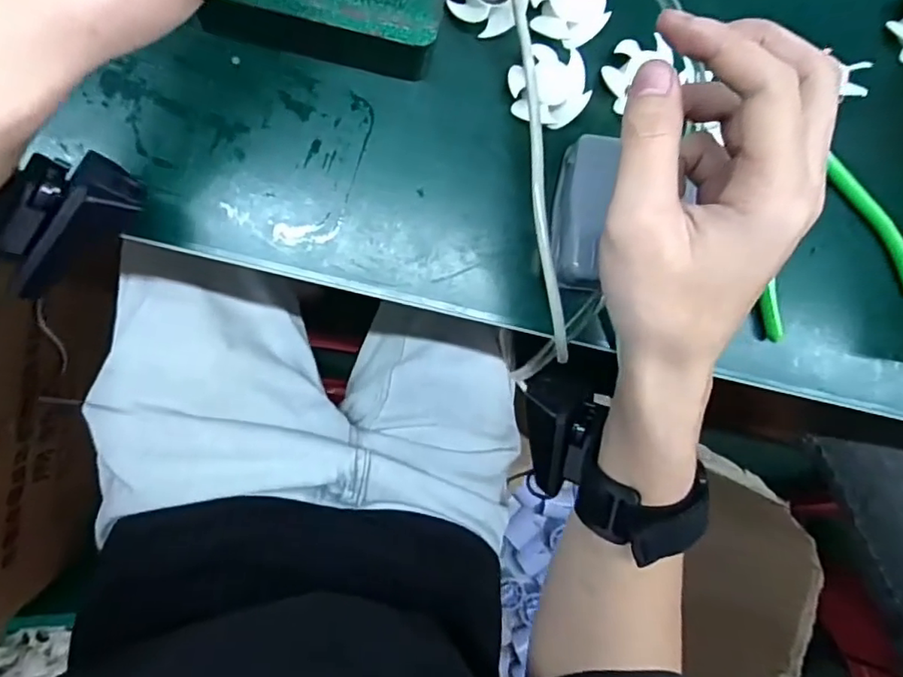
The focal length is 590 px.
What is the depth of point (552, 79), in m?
0.323
